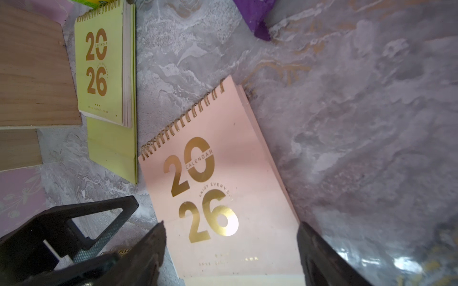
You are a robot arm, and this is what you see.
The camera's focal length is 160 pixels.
### I want to point straight at the purple snack packet. In my camera view, up or down?
up

### How far should I advance the hand so its fingertips are level with the purple snack packet? Answer in cm.
5.6 cm

### How far do I shift left or right to line up with the purple snack packet? Answer in cm.
right by 1.4 cm

